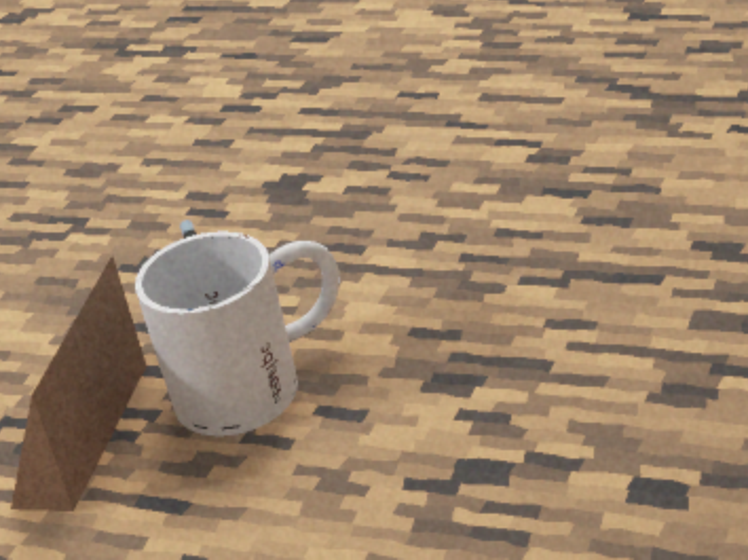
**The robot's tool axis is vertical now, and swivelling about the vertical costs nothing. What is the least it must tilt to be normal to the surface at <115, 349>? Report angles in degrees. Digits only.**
90

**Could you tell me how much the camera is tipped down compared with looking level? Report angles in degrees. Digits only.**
35

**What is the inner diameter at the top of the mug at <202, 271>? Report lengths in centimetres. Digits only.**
6.6

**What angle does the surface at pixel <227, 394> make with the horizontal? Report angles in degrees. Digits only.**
89

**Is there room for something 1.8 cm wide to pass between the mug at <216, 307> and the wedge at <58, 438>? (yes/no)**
yes

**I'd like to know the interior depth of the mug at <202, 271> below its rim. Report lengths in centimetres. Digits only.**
8.4

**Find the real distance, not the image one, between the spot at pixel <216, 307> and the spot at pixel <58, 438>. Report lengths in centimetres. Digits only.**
10.7

